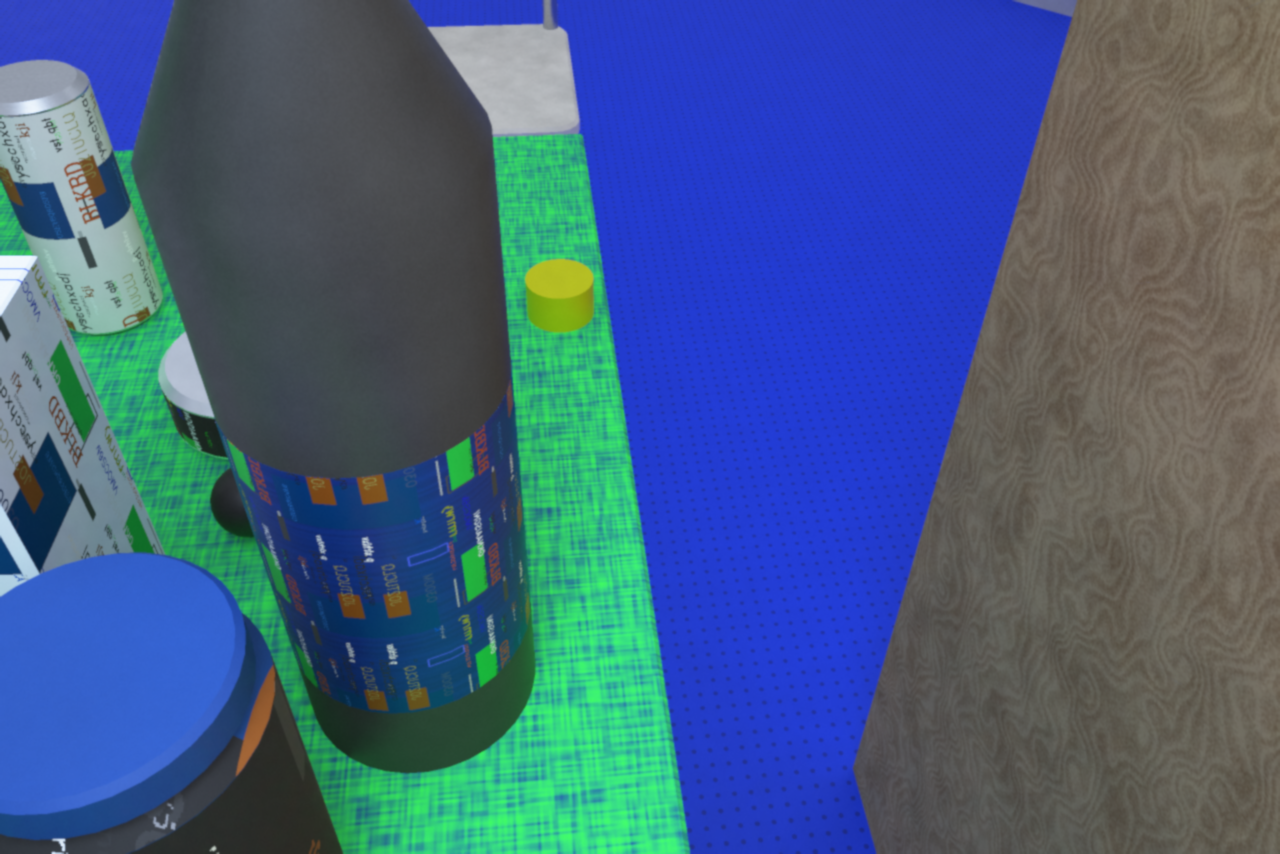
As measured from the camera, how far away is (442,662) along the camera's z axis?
35.9cm

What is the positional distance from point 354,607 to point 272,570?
3.1 cm

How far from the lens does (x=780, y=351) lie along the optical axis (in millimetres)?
2078

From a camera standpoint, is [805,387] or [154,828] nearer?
[154,828]

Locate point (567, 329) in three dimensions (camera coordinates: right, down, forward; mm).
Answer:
(-40, -53, 592)

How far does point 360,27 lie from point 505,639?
0.215 meters

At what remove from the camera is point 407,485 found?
11.86 inches

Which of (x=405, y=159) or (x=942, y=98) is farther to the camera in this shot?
(x=942, y=98)

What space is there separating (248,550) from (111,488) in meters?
0.145

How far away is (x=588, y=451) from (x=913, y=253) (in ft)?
6.387

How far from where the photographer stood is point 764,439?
1.898 metres

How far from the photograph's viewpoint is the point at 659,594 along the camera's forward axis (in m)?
1.643

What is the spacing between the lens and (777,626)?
1.604m

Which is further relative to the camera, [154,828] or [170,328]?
[170,328]

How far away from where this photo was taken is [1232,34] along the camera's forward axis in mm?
586

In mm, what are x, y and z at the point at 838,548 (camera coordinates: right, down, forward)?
(314, 192, 1717)

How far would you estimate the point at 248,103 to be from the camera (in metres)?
0.234
